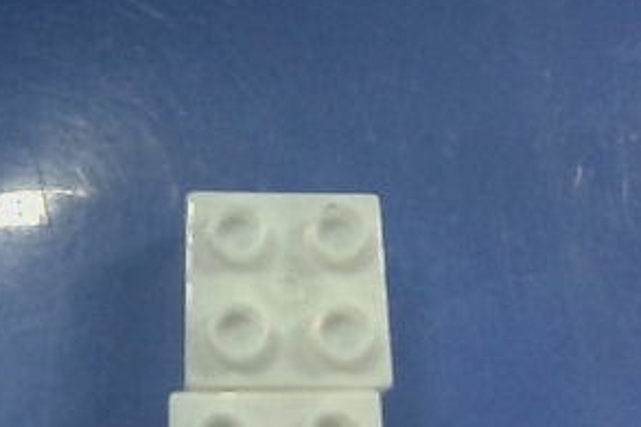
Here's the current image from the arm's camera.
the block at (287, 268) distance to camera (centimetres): 15.9
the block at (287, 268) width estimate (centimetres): 3.1
